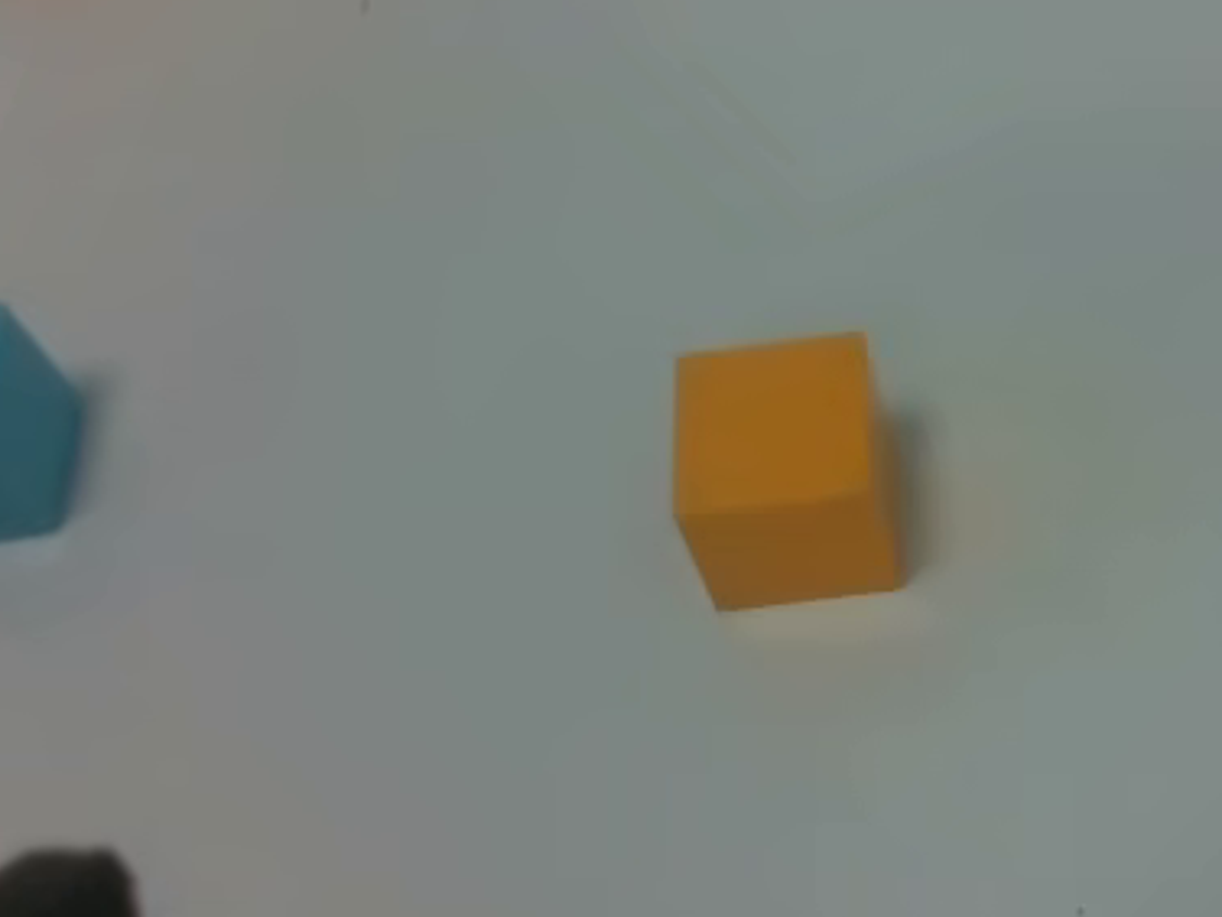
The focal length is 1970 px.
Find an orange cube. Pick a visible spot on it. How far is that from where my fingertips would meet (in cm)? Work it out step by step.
Where the fingertips would meet: at (863, 905), depth ~ 12.0 cm
Orange cube: at (784, 473), depth ~ 33.1 cm
Ahead = object depth - fingertip depth = 33.1 - 12.0 = 21.1 cm
Right of the fingertips ~ -0.9 cm
Down from the fingertips ~ -2.0 cm
Total distance = sqrt(ahead**2 + right**2 + down**2) = sqrt(21.1**2 + (-0.9)**2 + (-2.0)**2) = 21.2 cm
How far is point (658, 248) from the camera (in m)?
0.42
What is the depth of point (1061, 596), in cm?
35.1
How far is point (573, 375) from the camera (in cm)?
39.8
